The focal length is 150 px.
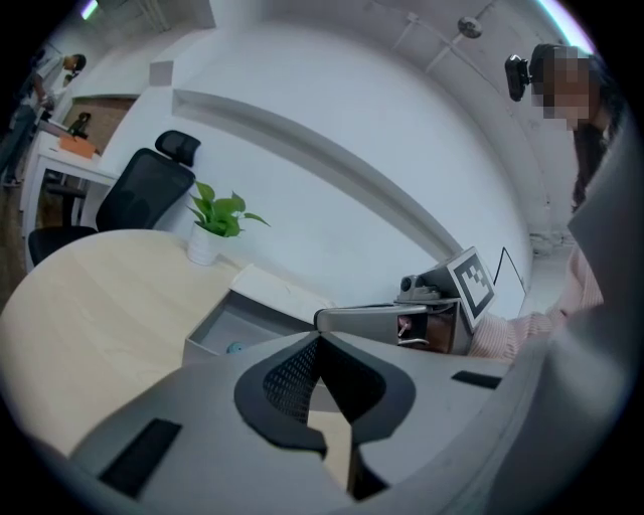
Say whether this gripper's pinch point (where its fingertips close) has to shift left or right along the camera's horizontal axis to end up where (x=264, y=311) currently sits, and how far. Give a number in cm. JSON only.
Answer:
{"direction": "left", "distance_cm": 10.9}

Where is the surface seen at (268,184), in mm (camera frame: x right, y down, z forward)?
(-311, -423, 829)

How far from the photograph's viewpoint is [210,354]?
0.111m

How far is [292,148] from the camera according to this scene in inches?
32.53

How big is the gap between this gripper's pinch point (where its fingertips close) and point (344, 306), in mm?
924

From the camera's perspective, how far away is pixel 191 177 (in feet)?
2.185

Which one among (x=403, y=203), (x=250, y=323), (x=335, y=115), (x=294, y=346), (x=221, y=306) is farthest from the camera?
(x=403, y=203)

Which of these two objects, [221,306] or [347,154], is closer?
[221,306]

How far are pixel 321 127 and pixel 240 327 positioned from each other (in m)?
0.965

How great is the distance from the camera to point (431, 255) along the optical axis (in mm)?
1053

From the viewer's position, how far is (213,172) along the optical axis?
30.11 inches

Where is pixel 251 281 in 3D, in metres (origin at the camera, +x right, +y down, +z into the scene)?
(-0.132, 0.049, 0.273)

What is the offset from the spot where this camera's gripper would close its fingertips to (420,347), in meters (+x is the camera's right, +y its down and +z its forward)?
(0.087, 0.035, 0.007)

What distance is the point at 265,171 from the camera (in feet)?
2.684

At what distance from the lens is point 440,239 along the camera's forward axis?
1035mm

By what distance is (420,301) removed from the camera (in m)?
0.135

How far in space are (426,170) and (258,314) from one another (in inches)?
47.88

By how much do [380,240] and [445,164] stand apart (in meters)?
0.819

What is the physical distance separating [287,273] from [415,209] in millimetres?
928

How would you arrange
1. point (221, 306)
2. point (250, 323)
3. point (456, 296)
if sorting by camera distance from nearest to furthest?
point (456, 296) → point (221, 306) → point (250, 323)

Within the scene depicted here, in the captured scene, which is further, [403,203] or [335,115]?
[403,203]

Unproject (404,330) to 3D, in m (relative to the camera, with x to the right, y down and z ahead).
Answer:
(0.073, 0.066, 0.116)

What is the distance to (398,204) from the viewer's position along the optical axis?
956mm

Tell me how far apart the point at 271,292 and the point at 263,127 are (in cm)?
106.6

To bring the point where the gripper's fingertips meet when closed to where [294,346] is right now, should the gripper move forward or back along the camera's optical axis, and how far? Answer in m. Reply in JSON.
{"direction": "back", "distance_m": 0.027}

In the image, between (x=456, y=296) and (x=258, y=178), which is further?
(x=258, y=178)

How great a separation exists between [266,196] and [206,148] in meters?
0.567
